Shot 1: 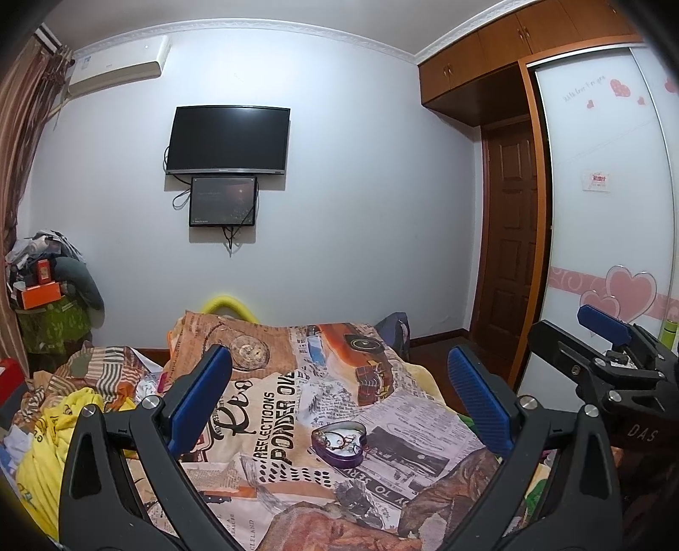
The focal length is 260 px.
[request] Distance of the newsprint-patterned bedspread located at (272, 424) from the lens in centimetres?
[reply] Approximately 44 cm
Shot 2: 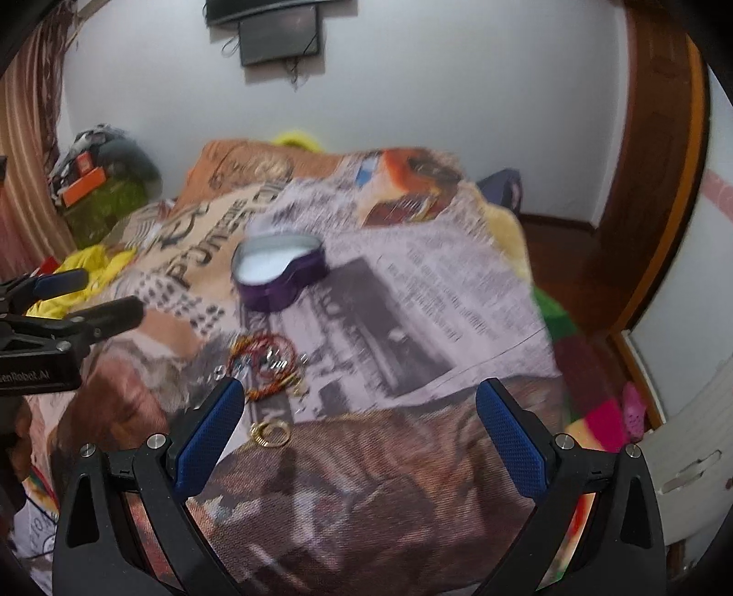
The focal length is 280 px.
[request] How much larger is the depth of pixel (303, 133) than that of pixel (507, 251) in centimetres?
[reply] Approximately 80 cm
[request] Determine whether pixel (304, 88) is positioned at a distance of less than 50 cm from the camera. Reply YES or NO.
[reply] NO
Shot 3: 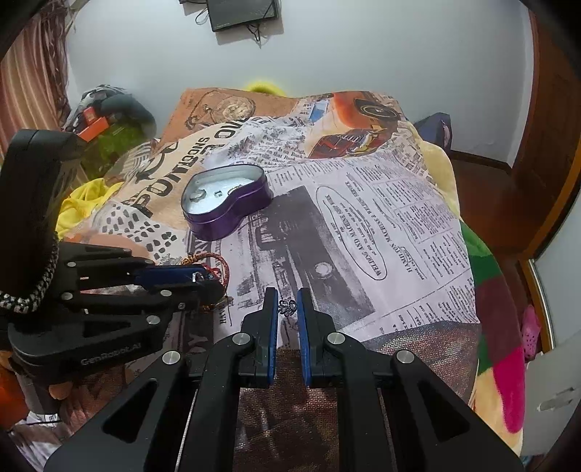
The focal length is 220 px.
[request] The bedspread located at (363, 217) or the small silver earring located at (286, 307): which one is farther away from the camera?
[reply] The bedspread
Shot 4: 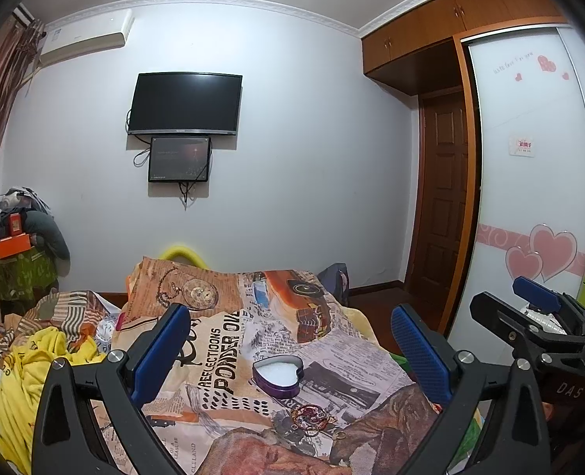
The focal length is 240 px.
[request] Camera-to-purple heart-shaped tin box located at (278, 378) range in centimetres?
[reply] Approximately 40 cm
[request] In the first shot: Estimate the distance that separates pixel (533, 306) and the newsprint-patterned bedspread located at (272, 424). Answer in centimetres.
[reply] Approximately 126 cm
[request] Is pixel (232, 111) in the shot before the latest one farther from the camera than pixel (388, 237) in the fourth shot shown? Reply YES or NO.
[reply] NO
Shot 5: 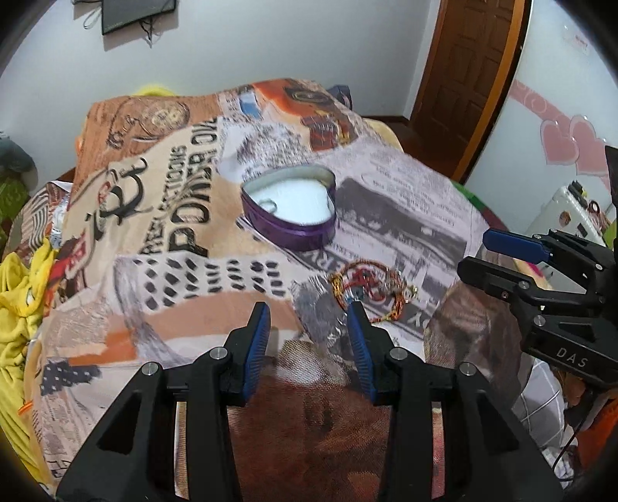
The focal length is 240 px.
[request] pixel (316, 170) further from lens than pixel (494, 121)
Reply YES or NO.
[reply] NO
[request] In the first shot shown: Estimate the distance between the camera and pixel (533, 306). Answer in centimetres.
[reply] Approximately 104 cm
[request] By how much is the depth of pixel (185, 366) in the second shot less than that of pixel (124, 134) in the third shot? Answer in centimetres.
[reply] 104 cm
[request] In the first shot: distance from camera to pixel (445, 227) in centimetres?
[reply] Approximately 202 cm
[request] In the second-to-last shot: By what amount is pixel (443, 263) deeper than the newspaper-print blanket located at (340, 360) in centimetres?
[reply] Approximately 133 cm
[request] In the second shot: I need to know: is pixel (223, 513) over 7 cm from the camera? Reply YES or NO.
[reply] YES
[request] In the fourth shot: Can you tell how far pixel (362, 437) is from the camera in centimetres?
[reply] Approximately 26 cm
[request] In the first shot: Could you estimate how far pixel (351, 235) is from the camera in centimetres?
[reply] Approximately 173 cm
